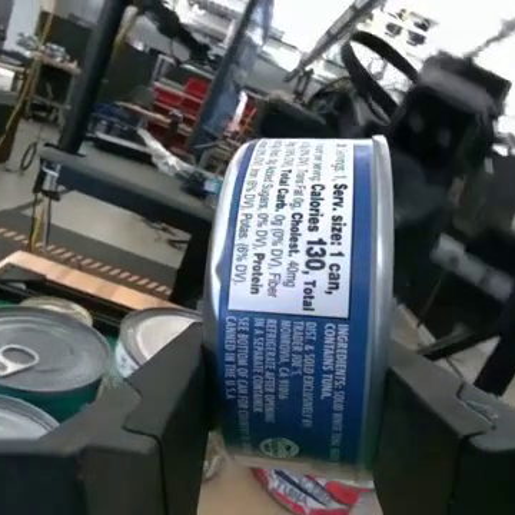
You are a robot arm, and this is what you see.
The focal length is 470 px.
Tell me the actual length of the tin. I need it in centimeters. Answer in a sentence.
It's 6.6 cm long.
